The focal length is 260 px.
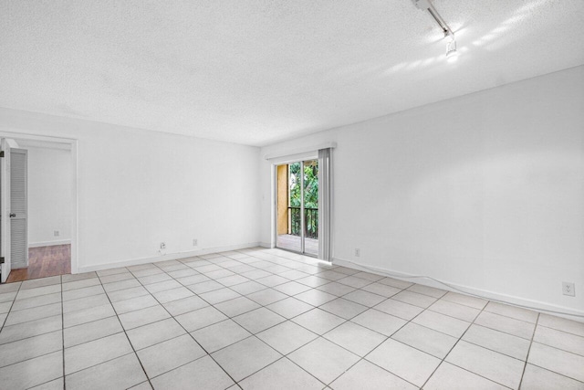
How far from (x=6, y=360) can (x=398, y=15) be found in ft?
13.0

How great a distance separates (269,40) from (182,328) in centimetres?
276

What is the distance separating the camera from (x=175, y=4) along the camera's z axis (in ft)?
5.74

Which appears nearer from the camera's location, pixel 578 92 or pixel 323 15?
pixel 323 15

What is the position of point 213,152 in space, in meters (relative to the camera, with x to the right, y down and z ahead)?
(-1.75, -0.94, 5.83)

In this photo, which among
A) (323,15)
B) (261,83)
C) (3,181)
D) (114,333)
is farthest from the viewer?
(3,181)

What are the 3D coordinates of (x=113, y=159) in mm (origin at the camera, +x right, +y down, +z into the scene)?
(-3159, -630, 4594)

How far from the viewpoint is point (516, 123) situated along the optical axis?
2.97 metres

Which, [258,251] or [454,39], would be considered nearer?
[454,39]

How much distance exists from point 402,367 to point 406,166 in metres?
2.75

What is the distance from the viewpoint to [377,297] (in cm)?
329

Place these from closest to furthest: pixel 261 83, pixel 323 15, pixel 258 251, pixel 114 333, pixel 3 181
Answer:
pixel 323 15 → pixel 114 333 → pixel 261 83 → pixel 3 181 → pixel 258 251

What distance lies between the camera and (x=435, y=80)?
2951 millimetres

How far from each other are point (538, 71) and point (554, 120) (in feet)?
1.76

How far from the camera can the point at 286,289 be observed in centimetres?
357

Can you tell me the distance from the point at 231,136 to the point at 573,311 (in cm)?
558

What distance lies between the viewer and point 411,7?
5.82 feet

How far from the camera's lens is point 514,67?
8.65ft

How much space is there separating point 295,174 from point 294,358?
225 inches

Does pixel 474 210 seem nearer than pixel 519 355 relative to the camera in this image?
No

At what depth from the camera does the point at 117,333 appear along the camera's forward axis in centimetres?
244

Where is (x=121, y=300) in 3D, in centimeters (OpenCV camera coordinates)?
(-212, 131, 323)

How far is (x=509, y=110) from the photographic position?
3014 millimetres
